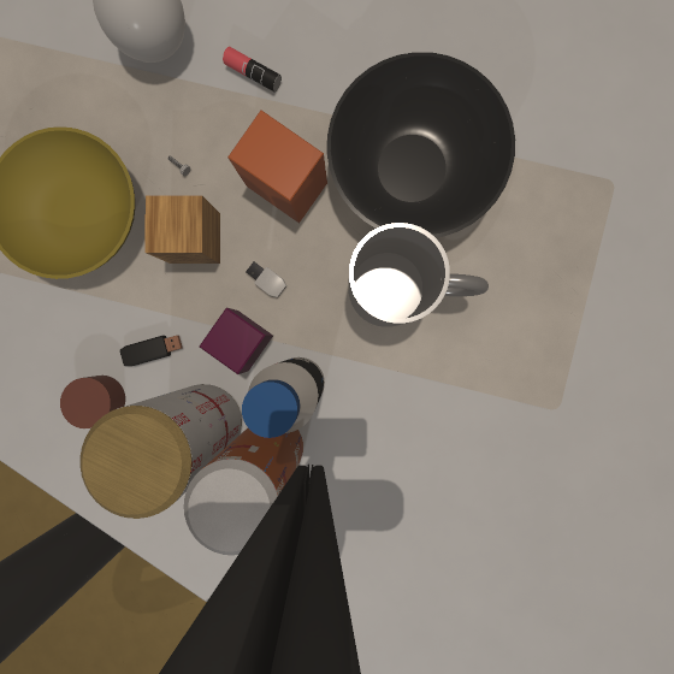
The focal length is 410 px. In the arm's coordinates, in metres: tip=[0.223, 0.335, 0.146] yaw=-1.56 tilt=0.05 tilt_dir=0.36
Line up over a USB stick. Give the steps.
USB stick: pixel (266, 279)
Where the gripper would land: (331, 399)
Offset right in the image ~ -0.056 m
Offset up in the image ~ 0.104 m
Image right, in the arm's axes = (cos(yaw), sin(yaw)) = (cos(-1.56), sin(-1.56)) = (0.011, -1.000)
Image up, in the arm's axes = (-sin(yaw), cos(yaw)) = (1.000, 0.011)
Move = offset right * image right + offset up * image up = -0.056 * (0.011, -1.000) + 0.104 * (1.000, 0.011) = (0.103, 0.057) m
New position = tip + move = (0.223, 0.335) + (0.103, 0.057) = (0.326, 0.392) m
Distance to move = sqrt(0.103**2 + 0.057**2) = 0.118 m
Lined up before the move (within 0.02 m)? 0.118 >= 0.02, so no
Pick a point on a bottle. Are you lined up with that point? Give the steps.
Bottle: pixel (279, 398)
Where the gripper would land: (331, 399)
Offset right in the image ~ -0.023 m
Offset up in the image ~ 0.020 m
Image right, in the arm's axes = (cos(yaw), sin(yaw)) = (cos(-1.56), sin(-1.56)) = (0.011, -1.000)
Image up, in the arm's axes = (-sin(yaw), cos(yaw)) = (1.000, 0.011)
Move = offset right * image right + offset up * image up = -0.023 * (0.011, -1.000) + 0.020 * (1.000, 0.011) = (0.020, 0.023) m
New position = tip + move = (0.223, 0.335) + (0.020, 0.023) = (0.243, 0.358) m
Distance to move = sqrt(0.020**2 + 0.023**2) = 0.030 m
Lined up (within 0.02 m)? 0.030 >= 0.02, so no
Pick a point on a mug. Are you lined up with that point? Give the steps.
Mug: pixel (403, 276)
Where the gripper would land: (331, 399)
Offset right in the image ~ 0.062 m
Offset up in the image ~ 0.107 m
Image right, in the arm's axes = (cos(yaw), sin(yaw)) = (cos(-1.56), sin(-1.56)) = (0.011, -1.000)
Image up, in the arm's axes = (-sin(yaw), cos(yaw)) = (1.000, 0.011)
Move = offset right * image right + offset up * image up = 0.062 * (0.011, -1.000) + 0.107 * (1.000, 0.011) = (0.108, -0.061) m
New position = tip + move = (0.223, 0.335) + (0.108, -0.061) = (0.331, 0.274) m
Distance to move = sqrt(0.108**2 + (-0.061)**2) = 0.124 m
Lined up (within 0.02 m)? 0.124 >= 0.02, so no
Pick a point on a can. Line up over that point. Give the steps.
Can: pixel (240, 489)
Where the gripper would land: (331, 399)
Offset right in the image ~ -0.044 m
Offset up in the image ~ -0.029 m
Image right, in the arm's axes = (cos(yaw), sin(yaw)) = (cos(-1.56), sin(-1.56)) = (0.011, -1.000)
Image up, in the arm's axes = (-sin(yaw), cos(yaw)) = (1.000, 0.011)
Move = offset right * image right + offset up * image up = -0.044 * (0.011, -1.000) + (-0.029) * (1.000, 0.011) = (-0.029, 0.044) m
New position = tip + move = (0.223, 0.335) + (-0.029, 0.044) = (0.194, 0.379) m
Distance to move = sqrt((-0.029)**2 + 0.044**2) = 0.053 m
Lined up before the move (within 0.02 m)? 0.053 >= 0.02, so no
